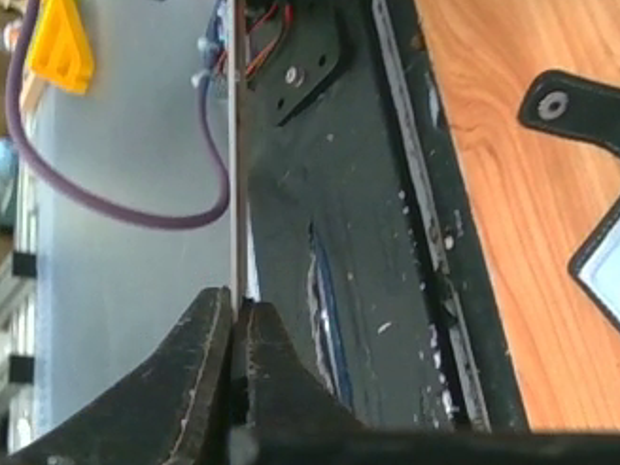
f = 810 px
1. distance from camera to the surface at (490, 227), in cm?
It's about 32.5 cm away.
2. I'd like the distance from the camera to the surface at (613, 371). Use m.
The depth is 0.271 m.
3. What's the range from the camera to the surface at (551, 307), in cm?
It's 29.5 cm away.
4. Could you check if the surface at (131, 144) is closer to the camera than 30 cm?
No
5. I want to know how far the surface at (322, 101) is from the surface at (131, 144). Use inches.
That's roughly 10.6 in.
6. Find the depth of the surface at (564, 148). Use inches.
It's roughly 11.9 in from the lens.
